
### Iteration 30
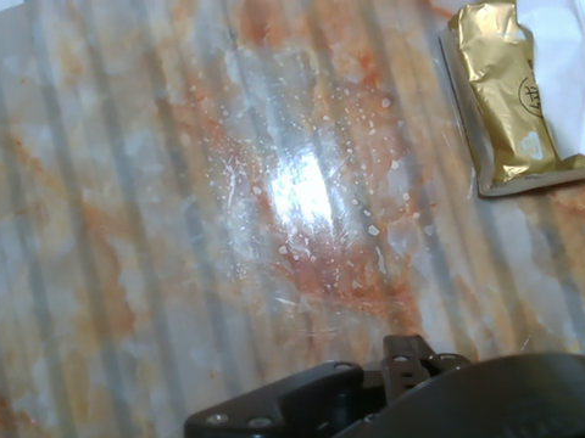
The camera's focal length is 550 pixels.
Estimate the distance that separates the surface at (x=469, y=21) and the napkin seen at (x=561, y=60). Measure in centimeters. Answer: roughly 6.9 cm
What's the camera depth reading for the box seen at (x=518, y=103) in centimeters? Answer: roughly 37.8 cm
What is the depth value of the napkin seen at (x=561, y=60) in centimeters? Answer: roughly 37.5 cm
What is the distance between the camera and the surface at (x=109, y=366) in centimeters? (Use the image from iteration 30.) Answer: roughly 44.3 cm

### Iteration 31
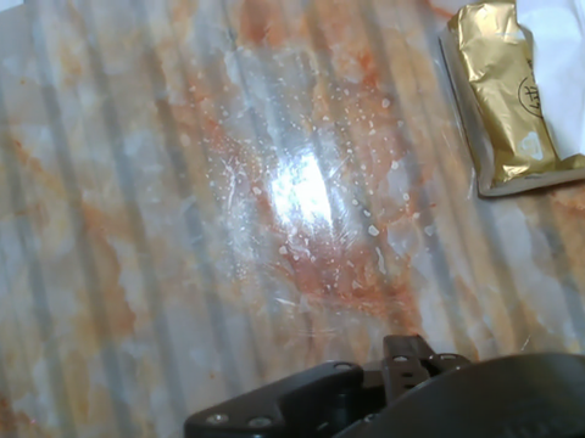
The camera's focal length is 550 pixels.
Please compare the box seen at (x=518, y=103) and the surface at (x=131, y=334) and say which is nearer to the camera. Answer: the box seen at (x=518, y=103)

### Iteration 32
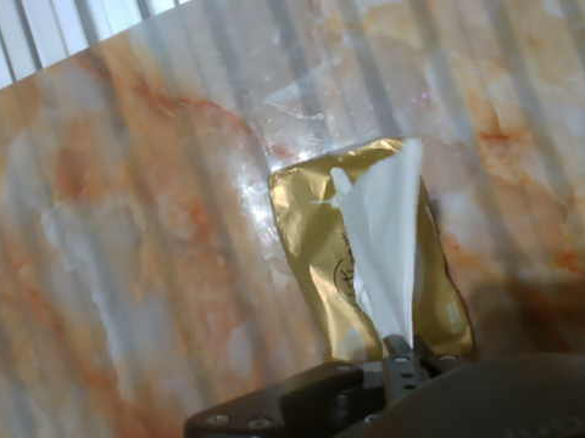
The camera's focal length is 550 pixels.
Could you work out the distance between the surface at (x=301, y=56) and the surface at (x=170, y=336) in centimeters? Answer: roughly 21.8 cm
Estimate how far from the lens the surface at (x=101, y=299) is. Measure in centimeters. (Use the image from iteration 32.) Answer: roughly 40.4 cm
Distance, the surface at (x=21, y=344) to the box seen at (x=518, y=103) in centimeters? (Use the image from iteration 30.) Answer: roughly 42.0 cm

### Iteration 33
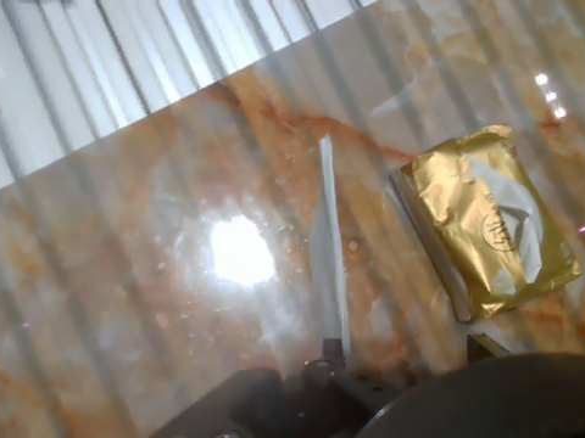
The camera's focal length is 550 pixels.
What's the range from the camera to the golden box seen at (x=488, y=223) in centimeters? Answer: roughly 40.6 cm
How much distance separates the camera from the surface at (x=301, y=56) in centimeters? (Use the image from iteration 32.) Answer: roughly 38.4 cm
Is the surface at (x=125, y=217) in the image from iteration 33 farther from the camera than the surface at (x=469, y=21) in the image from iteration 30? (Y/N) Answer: Y
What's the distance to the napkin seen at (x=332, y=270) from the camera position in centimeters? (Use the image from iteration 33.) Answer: roughly 45.6 cm
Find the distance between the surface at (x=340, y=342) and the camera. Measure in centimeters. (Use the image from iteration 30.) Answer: roughly 43.1 cm
